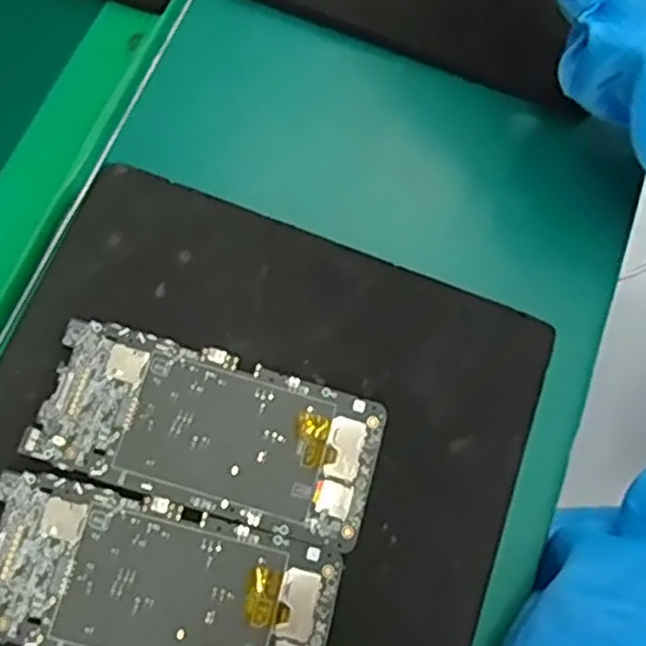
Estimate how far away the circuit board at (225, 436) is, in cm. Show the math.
Edges: (51, 389), (372, 479)
Physical size ≈ 15.4 cm
Apparent size = sqrt((372 - 51)^2 + (479 - 389)^2) = 333 px
Focal length ≈ 730 px
Distance from the camera = focal length * physical size / apparent size = 730 * 15.4 / 333 = 33.8 cm
